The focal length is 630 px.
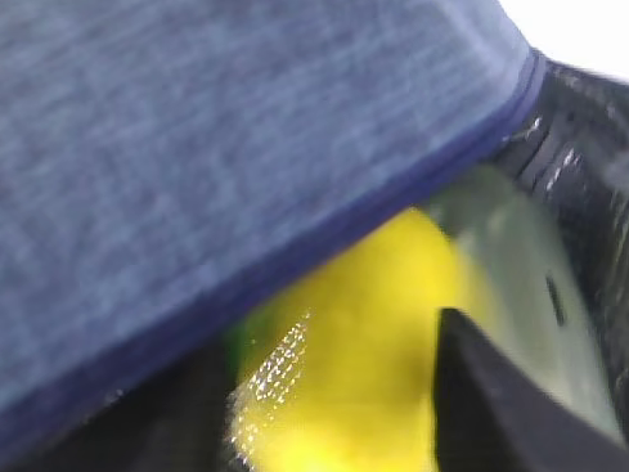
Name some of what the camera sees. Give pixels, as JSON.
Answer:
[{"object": "lemon", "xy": [380, 347]}]

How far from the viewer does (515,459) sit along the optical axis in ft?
0.238

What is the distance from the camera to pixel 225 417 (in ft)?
0.394

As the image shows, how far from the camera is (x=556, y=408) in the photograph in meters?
0.083

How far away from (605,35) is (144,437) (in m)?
0.270

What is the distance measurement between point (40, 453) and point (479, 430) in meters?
0.056

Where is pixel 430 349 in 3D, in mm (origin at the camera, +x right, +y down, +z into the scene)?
(22, 22, 120)

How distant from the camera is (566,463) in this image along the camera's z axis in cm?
7.1

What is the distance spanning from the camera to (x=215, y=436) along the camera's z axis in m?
0.112

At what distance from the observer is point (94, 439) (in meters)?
0.078

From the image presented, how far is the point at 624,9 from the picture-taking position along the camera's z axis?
10.60 inches

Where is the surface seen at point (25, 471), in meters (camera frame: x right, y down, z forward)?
(-0.032, 0.026, 0.071)

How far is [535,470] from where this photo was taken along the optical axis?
0.228ft
